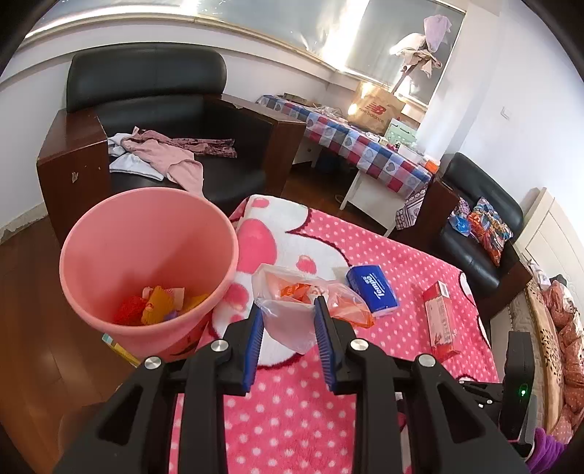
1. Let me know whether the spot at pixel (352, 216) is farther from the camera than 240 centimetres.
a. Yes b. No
b.
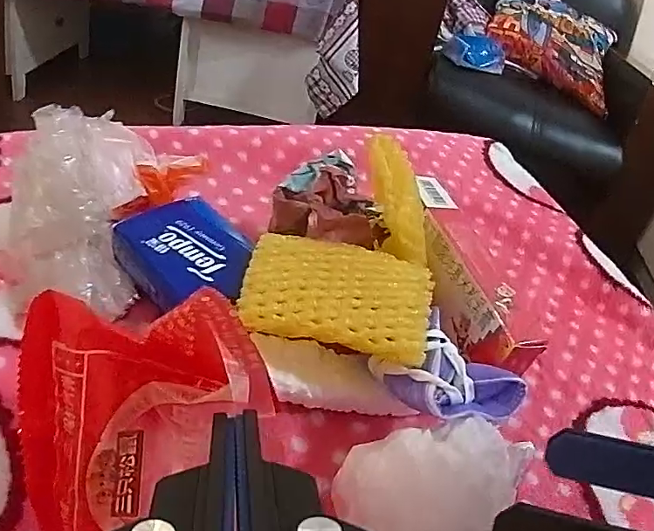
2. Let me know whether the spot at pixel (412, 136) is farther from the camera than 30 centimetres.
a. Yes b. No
a.
